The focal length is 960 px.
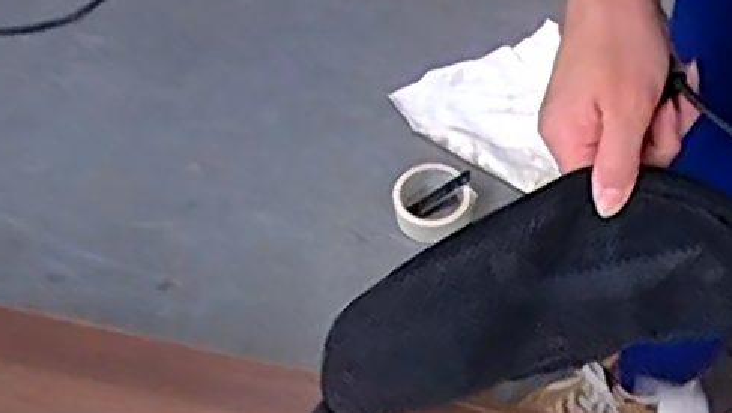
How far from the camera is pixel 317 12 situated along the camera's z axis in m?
1.364

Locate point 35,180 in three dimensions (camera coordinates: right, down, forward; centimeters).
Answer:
(-43.1, -3.2, 128.5)

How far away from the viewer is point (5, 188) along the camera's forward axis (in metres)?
1.291

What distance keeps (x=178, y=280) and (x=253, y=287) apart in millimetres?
93

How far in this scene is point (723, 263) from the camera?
1.580ft

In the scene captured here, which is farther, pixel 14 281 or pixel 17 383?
pixel 14 281

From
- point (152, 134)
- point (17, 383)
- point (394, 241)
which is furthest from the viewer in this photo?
point (152, 134)

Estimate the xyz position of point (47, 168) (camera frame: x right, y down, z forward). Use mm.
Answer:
(-418, -48, 1295)

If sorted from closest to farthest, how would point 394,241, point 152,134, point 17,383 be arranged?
point 17,383
point 394,241
point 152,134

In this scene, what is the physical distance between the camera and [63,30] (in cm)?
139.1

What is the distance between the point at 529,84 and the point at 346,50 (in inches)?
10.00

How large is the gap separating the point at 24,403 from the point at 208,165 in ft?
1.542

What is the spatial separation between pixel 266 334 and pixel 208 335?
6.7 centimetres

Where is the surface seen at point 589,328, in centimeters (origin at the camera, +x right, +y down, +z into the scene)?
(11.8, 6.4, 49.8)

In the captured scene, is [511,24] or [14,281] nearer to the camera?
[14,281]

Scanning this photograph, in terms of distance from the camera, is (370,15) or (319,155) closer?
(319,155)

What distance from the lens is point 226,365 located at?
83.5 centimetres

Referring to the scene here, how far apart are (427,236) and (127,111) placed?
454 mm

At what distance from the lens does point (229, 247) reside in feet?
3.845

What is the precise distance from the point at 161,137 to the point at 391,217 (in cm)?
34.1

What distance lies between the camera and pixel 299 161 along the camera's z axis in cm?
122.7

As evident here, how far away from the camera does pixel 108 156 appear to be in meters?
1.271

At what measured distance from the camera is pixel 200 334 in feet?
3.663
